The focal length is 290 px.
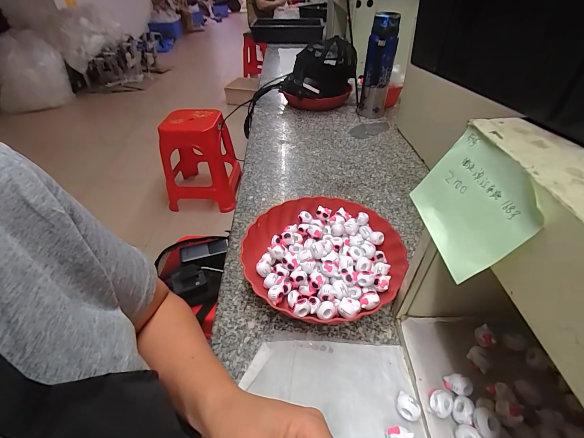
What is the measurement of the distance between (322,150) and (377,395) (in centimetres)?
59.9

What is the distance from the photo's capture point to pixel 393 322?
0.393m

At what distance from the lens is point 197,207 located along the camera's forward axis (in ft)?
6.316

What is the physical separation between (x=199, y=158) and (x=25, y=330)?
2.204 meters

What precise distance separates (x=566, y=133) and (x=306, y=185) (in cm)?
49.2

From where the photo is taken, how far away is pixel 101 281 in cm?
21.5

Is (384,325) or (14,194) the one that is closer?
(14,194)

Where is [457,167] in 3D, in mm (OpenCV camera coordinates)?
(125, -39, 216)

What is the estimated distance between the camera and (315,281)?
1.325ft

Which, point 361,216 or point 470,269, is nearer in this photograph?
point 470,269

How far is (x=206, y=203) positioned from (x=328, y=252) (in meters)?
1.558

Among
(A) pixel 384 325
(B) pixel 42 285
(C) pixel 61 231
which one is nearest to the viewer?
(B) pixel 42 285

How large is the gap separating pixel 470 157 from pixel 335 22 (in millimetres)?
2440

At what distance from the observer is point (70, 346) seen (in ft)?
0.557

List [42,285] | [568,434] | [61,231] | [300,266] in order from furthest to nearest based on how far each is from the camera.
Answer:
[300,266] > [568,434] > [61,231] > [42,285]

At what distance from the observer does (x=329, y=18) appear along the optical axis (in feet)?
7.479

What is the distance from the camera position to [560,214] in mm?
143

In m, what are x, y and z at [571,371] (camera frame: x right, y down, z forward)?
(0.134, 0.073, 0.138)

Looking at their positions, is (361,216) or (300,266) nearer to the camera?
(300,266)

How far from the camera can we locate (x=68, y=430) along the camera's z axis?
0.149 m

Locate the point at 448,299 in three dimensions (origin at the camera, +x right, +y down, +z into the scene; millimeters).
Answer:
(194, 100, 356)

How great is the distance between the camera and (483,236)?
0.185 m

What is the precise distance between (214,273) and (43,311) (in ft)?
2.161
